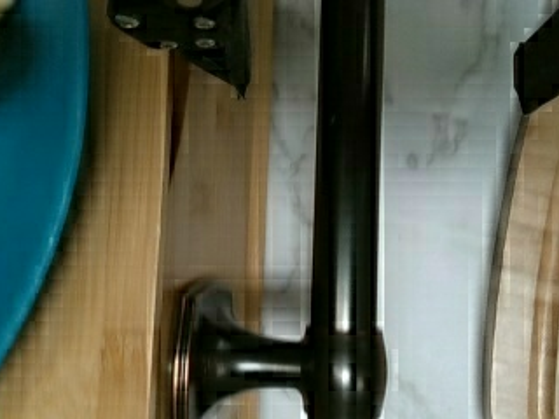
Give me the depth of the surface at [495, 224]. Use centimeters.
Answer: Roughly 24.8 centimeters
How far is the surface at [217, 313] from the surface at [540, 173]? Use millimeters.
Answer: Roughly 150 millimeters
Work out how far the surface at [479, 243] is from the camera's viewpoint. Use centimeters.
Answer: Roughly 24.9 centimeters
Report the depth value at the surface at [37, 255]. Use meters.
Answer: Roughly 0.126 meters
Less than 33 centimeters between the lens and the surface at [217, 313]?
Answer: Yep
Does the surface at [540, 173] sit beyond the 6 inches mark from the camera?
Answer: Yep
